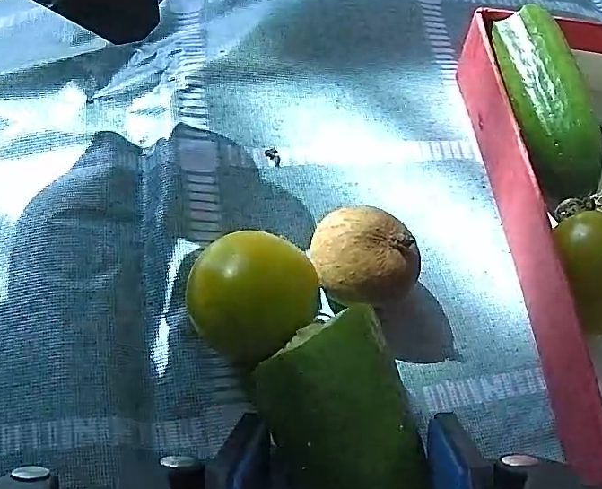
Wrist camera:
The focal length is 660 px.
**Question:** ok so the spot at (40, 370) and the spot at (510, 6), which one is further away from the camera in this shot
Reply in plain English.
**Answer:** It's the spot at (510, 6).

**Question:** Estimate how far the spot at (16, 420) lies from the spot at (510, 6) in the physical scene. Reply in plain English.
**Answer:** Somewhere around 26.8 centimeters.

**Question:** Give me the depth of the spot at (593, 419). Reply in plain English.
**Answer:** I'd estimate 15.3 centimeters.

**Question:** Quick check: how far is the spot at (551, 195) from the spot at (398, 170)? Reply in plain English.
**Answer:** It comes to 5.3 centimeters.

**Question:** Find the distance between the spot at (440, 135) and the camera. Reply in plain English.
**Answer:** Estimated at 24.2 centimeters.

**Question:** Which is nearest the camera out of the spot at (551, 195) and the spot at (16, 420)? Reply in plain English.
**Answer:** It's the spot at (16, 420).

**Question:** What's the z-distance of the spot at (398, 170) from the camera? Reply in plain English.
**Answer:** That's 23.0 centimeters.

